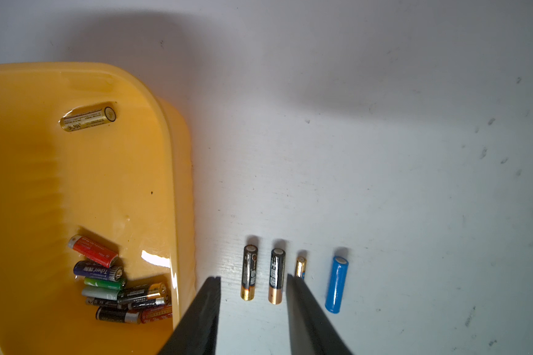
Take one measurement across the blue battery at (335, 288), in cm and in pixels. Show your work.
Real span ≈ 5.1 cm
Edges: (331, 312), (341, 257)
Span in pixels = √((341 - 331)² + (312 - 257)²) = 56 px
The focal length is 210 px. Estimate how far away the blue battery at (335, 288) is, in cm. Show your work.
Distance = focal length · real span / span in pixels = 210 · 5.1 / 56 = 19.1 cm
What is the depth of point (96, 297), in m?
0.217
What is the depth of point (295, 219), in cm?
19.8
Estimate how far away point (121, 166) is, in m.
0.203
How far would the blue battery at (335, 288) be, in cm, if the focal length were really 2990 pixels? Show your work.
Distance = focal length · real span / span in pixels = 2990 · 5.1 / 56 = 272.3 cm
